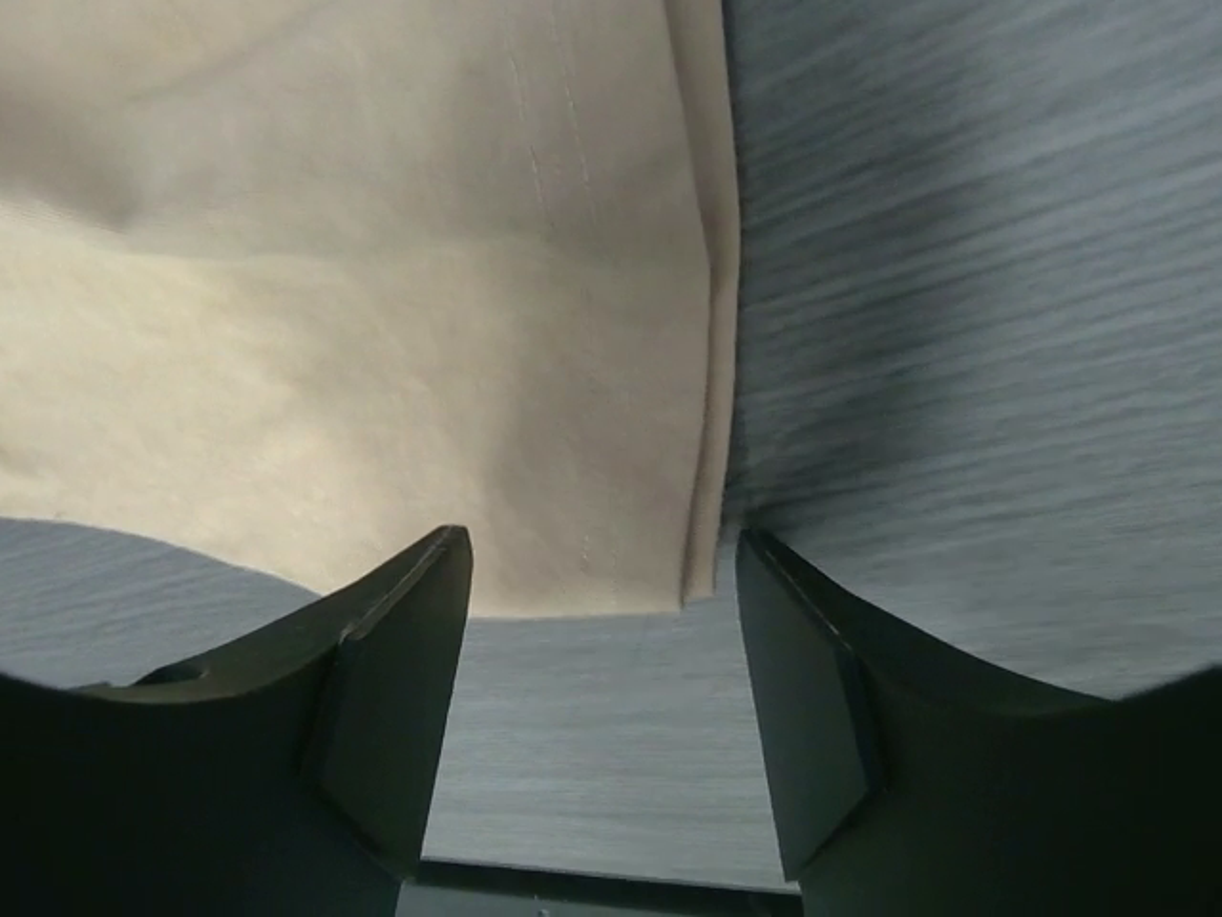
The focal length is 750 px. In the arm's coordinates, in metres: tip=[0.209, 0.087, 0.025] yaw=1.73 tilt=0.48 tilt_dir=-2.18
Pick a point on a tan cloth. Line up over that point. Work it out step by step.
Tan cloth: pixel (367, 272)
Where the gripper would land: (624, 509)
Offset right in the image ≈ -0.054 m
Offset up in the image ≈ 0.047 m
Image right, in the arm's axes = (cos(yaw), sin(yaw)) = (cos(1.73), sin(1.73)) = (-0.159, 0.987)
Image up, in the arm's axes = (-sin(yaw), cos(yaw)) = (-0.987, -0.159)
Move = offset right * image right + offset up * image up = -0.054 * (-0.159, 0.987) + 0.047 * (-0.987, -0.159) = (-0.038, -0.061) m
Goal = tip + move = (0.209, 0.087) + (-0.038, -0.061) = (0.171, 0.026) m
Distance to move = sqrt((-0.038)^2 + (-0.061)^2) = 0.072 m
Lined up before moving (within 0.02 m)? 0.072 >= 0.02, so no
